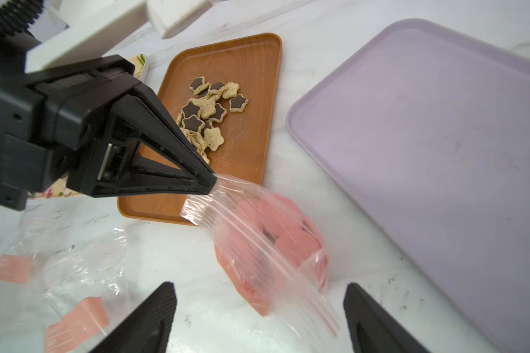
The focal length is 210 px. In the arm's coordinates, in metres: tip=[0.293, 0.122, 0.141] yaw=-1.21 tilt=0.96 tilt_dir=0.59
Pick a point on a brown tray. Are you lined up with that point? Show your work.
Brown tray: pixel (242, 61)
Going straight down, the gripper lands at: (299, 295)
Gap right in the image ≈ -0.071 m
Gap up in the image ≈ 0.333 m
Image right, in the arm's axes = (cos(yaw), sin(yaw)) = (cos(-1.21), sin(-1.21)) = (0.353, -0.936)
Image up, in the arm's axes = (-sin(yaw), cos(yaw)) = (0.936, 0.353)
Move = gap right × image right + gap up × image up = -0.071 × (0.353, -0.936) + 0.333 × (0.936, 0.353) = (0.287, 0.184) m
Goal = tip + move = (0.293, 0.122) + (0.287, 0.184) = (0.580, 0.306) m
Distance to move = √(0.287² + 0.184²) = 0.341 m
Lined up (within 0.02 m)? 0.341 ≥ 0.02, so no
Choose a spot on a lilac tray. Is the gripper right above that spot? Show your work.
Lilac tray: pixel (432, 125)
Going straight down, the gripper lands at: (299, 295)
Gap right in the image ≈ 0.154 m
Gap up in the image ≈ 0.156 m
Image right, in the arm's axes = (cos(yaw), sin(yaw)) = (cos(-1.21), sin(-1.21)) = (0.353, -0.936)
Image up, in the arm's axes = (-sin(yaw), cos(yaw)) = (0.936, 0.353)
Move = gap right × image right + gap up × image up = 0.154 × (0.353, -0.936) + 0.156 × (0.936, 0.353) = (0.200, -0.089) m
Goal = tip + move = (0.293, 0.122) + (0.200, -0.089) = (0.493, 0.033) m
Distance to move = √(0.200² + (-0.089)²) = 0.219 m
Lined up (within 0.02 m)? 0.219 ≥ 0.02, so no
